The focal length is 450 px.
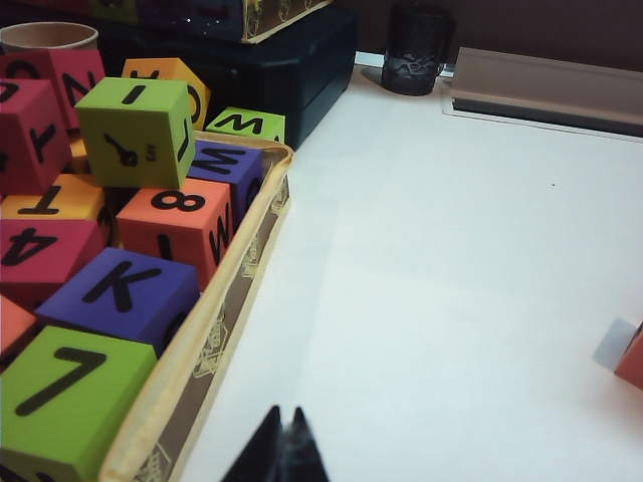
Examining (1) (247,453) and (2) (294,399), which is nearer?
(1) (247,453)

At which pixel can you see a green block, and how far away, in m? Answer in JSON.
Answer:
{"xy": [136, 132], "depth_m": 0.263}

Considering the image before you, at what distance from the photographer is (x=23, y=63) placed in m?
0.294

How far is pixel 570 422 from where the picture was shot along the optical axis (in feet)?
0.783

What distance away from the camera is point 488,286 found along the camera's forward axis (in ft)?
1.050

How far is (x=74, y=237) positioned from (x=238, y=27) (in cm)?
25.5

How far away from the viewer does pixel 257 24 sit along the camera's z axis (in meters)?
0.424

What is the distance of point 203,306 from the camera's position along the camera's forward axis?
0.218 metres

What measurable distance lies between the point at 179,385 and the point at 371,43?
63.5 centimetres

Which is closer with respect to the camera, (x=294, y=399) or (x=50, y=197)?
(x=294, y=399)

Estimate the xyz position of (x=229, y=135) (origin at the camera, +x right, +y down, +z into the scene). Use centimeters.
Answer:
(-8.0, -8.5, 36.1)

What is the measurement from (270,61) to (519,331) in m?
0.290

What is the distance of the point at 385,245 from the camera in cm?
34.9

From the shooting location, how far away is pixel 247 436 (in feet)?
0.718

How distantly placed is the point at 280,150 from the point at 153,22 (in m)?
0.186

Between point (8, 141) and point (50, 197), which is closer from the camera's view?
point (8, 141)

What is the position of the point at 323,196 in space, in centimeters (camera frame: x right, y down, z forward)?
(-0.6, -4.0, 39.9)

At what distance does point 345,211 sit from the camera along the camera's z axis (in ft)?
1.255
